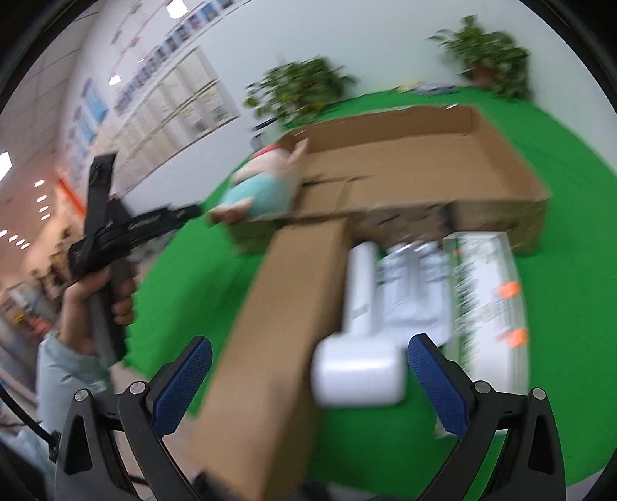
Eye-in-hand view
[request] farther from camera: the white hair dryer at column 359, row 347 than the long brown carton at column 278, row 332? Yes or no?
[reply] No.
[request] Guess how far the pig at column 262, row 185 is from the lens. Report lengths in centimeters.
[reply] It's roughly 31.2cm from the lens.
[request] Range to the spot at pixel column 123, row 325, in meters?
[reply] It's 0.203m away.
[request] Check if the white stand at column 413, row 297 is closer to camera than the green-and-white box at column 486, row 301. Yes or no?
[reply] No.
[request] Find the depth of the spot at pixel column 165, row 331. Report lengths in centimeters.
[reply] It's 33.4cm away.
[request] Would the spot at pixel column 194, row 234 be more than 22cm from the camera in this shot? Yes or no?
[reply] Yes.
